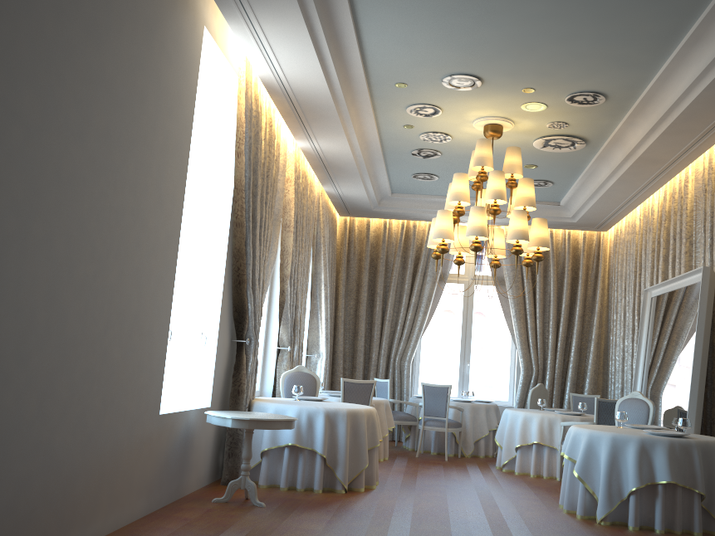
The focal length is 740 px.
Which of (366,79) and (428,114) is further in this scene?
(428,114)

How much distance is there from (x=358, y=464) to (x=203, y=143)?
3.68 metres

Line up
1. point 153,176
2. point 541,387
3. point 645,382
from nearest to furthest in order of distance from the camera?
point 153,176 → point 645,382 → point 541,387

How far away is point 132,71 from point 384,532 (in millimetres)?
3877

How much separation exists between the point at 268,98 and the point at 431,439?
6166 millimetres

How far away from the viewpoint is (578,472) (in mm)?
7001

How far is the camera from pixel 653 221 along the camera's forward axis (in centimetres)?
1084

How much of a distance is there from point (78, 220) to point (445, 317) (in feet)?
54.2

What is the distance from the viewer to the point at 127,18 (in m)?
4.85

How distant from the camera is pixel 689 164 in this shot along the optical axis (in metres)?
9.05

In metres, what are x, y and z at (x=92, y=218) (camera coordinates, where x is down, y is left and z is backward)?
(-0.30, 1.62, -4.56)

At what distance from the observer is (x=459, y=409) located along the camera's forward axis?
36.5 feet

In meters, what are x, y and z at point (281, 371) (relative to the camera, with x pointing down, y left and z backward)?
(1.41, 1.03, -10.06)

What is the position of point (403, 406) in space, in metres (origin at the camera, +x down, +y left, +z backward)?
(2.49, -0.82, -13.18)

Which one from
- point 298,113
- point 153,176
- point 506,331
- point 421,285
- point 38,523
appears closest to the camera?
point 38,523

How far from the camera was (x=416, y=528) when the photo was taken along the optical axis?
19.6 ft

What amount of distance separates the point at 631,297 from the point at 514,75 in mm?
5734

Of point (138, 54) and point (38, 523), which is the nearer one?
point (38, 523)

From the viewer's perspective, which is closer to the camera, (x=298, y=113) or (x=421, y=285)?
(x=298, y=113)

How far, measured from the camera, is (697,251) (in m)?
9.00

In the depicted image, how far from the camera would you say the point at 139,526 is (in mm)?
5380

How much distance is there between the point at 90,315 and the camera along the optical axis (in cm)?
461

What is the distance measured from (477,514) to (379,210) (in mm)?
7271
